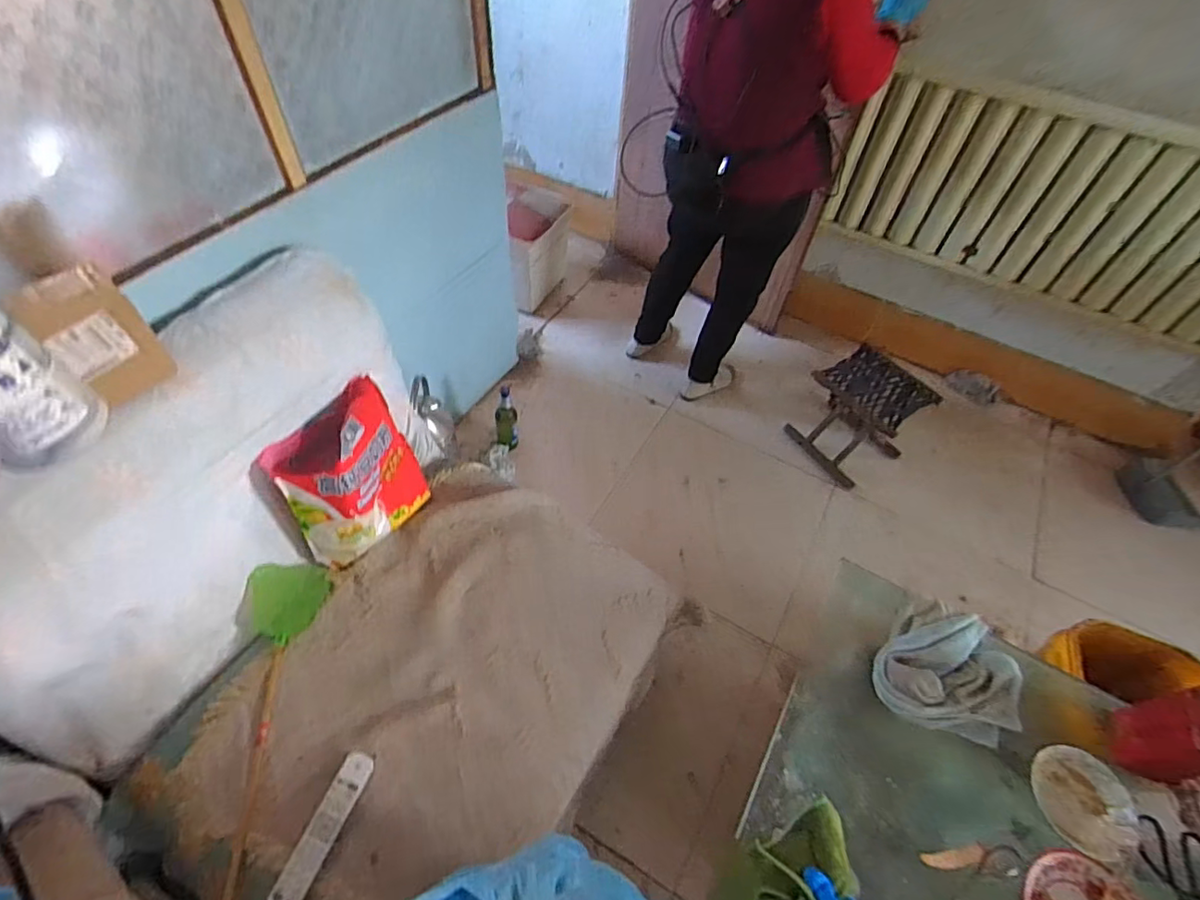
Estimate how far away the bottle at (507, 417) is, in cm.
170.3
